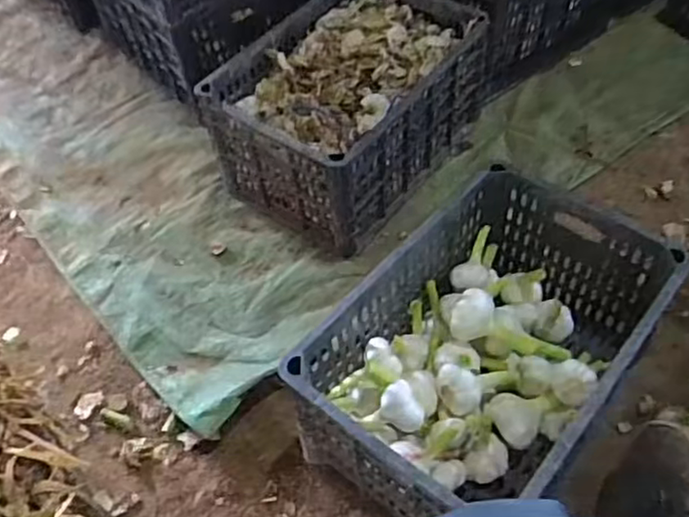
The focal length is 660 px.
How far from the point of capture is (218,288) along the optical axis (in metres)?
1.10

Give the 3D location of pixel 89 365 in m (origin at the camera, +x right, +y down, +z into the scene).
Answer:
(-0.395, 0.166, 1.050)

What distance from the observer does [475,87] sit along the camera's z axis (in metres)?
1.30

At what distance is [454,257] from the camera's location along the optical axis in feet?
3.24

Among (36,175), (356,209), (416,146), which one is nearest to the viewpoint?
(356,209)

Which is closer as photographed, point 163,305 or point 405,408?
point 405,408

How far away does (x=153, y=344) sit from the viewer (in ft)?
3.45

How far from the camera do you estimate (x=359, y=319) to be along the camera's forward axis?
2.669 ft

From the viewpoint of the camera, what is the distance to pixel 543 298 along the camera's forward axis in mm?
1011

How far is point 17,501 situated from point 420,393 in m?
0.46

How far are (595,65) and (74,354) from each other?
1.23m

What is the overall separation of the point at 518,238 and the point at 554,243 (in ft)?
0.20

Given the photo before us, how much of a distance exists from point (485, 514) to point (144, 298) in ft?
2.73

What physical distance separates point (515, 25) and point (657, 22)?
49.7 cm

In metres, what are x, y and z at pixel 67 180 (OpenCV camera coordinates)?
(-0.533, -0.151, 1.308)

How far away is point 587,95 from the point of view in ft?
4.67

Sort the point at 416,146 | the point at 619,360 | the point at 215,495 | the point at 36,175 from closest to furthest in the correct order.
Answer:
the point at 619,360 < the point at 215,495 < the point at 416,146 < the point at 36,175

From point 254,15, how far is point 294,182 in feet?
1.42

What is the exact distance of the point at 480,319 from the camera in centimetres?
84.9

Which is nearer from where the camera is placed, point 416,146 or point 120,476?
point 120,476

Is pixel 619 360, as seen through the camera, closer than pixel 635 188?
Yes

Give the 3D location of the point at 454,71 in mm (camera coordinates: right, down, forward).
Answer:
(196, -332, 1154)

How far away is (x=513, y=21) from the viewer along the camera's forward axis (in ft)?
4.23
